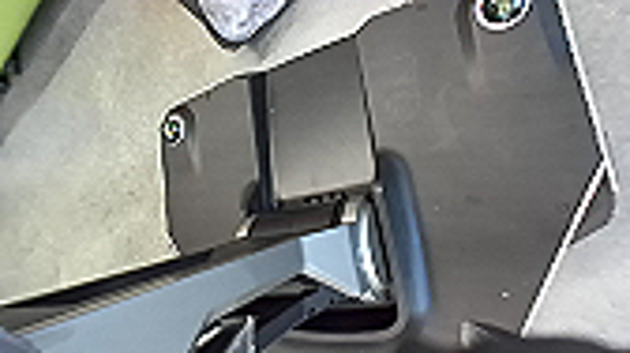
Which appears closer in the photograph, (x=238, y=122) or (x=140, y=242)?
(x=238, y=122)

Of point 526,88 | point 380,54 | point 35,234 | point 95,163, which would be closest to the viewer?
point 526,88

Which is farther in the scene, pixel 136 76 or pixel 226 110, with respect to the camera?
pixel 136 76

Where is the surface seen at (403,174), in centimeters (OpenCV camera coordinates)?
(10.8, -0.2, 41.1)

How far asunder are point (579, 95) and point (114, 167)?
3.989 feet

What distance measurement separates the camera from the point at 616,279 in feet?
1.844

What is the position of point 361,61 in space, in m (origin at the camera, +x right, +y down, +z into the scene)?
(0.065, -0.156, 0.463)

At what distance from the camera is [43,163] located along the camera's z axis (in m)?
1.306

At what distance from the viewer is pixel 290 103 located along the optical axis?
0.568 metres

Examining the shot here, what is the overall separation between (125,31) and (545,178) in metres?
1.182

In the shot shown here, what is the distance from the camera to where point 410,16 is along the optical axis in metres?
0.433

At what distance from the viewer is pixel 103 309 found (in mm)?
153

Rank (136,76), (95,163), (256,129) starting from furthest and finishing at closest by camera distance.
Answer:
(95,163) → (136,76) → (256,129)

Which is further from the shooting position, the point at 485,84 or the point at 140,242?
the point at 140,242

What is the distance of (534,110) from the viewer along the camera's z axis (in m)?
0.365

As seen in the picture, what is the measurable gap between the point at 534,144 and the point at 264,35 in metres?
0.673

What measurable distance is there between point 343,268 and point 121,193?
1019 millimetres

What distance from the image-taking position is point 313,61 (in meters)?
0.564

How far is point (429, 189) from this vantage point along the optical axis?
40.3cm

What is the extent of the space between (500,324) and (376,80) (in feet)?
1.050

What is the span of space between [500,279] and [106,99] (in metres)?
1.221

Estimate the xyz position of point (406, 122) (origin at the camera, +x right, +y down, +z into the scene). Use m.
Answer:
(0.116, -0.068, 0.424)

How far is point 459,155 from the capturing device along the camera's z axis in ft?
1.295
